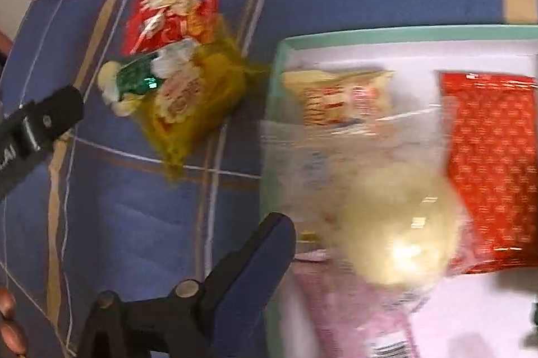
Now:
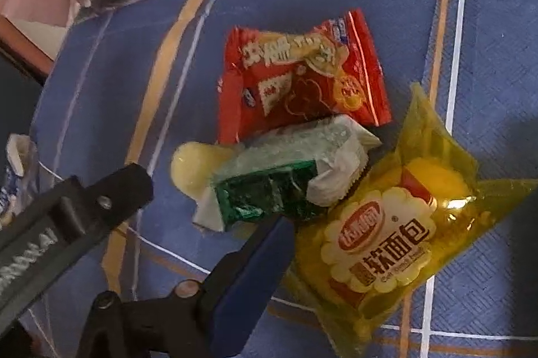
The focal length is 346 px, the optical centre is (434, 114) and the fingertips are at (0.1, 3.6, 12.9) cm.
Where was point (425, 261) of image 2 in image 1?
[200, 104]
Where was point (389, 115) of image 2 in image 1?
[217, 38]
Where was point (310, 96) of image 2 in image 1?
[176, 29]
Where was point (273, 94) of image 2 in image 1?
[151, 26]
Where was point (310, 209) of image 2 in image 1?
[155, 80]
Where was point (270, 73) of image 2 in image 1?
[150, 14]
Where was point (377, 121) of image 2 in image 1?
[209, 41]
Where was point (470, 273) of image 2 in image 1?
[244, 131]
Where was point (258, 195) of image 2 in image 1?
[133, 76]
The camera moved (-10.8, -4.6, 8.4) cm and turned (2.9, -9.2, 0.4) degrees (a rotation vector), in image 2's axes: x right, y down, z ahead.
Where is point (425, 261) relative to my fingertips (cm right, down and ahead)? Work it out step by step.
In image 1: (200, 104)
Lens distortion: too large to triangulate
Estimated depth ~ 10.8 cm
Right of the camera ~ -0.3 cm
Down from the camera ~ 4.9 cm
From the fingertips = (right, down, depth) - fingertips = (-0.3, 4.9, 10.8) - (0.1, 3.6, 12.9) = (-0.4, 1.3, -2.1) cm
Between the fingers? yes
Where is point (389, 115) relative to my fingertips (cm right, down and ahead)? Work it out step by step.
In image 1: (217, 38)
Lens distortion: too large to triangulate
Estimated depth ~ 16.4 cm
Right of the camera = (x - centre x) * depth / focal length = (389 - 434) * 16.4 / 346 = -2.1 cm
Down from the camera = (y - centre y) * depth / focal length = (115 - 114) * 16.4 / 346 = 0.0 cm
From the fingertips = (right, down, depth) - fingertips = (-2.1, 0.0, 16.4) - (0.1, 3.6, 12.9) = (-2.2, -3.6, 3.5) cm
Between the fingers? no
